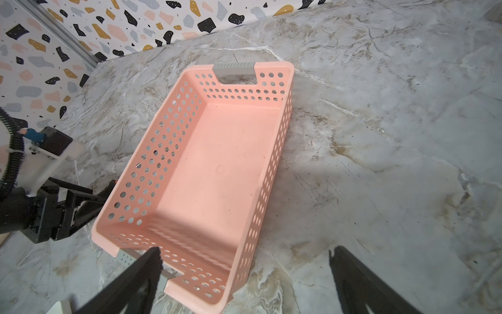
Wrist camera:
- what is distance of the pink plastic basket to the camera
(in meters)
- About 0.304 m from the camera.
